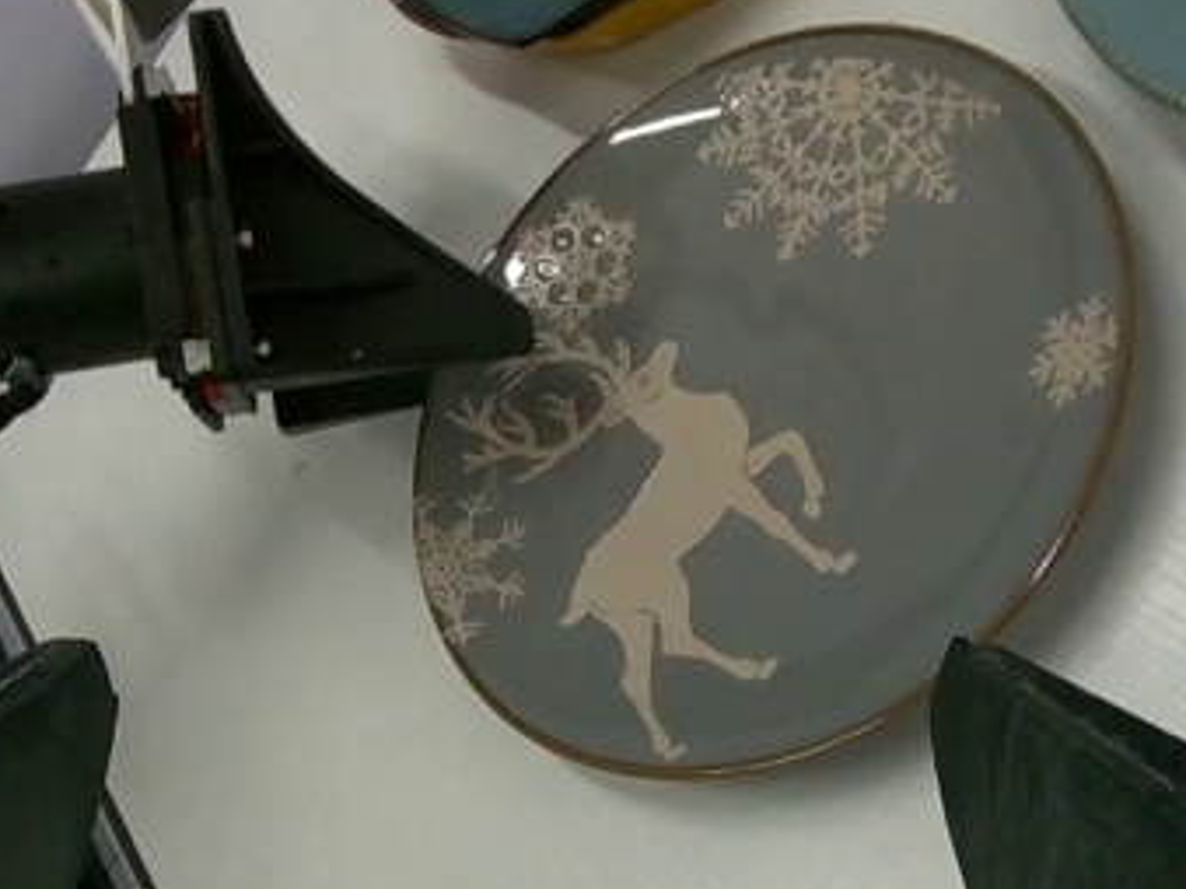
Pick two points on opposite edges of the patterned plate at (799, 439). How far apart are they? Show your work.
Real size ≈ 20.7 cm
Edge pixels: (463, 664), (1082, 140)
Apparent size = sqrt((1082 - 463)^2 + (664 - 140)^2) = 811 px
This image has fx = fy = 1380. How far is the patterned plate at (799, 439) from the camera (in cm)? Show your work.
Distance from the camera = focal length * real size / apparent size = 1380 * 20.7 / 811 = 35.2 cm
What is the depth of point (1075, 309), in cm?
31.0
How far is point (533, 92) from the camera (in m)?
0.486
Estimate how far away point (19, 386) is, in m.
0.384
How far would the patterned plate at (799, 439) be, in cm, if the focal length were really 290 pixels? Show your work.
Distance from the camera = focal length * real size / apparent size = 290 * 20.7 / 811 = 7.4 cm
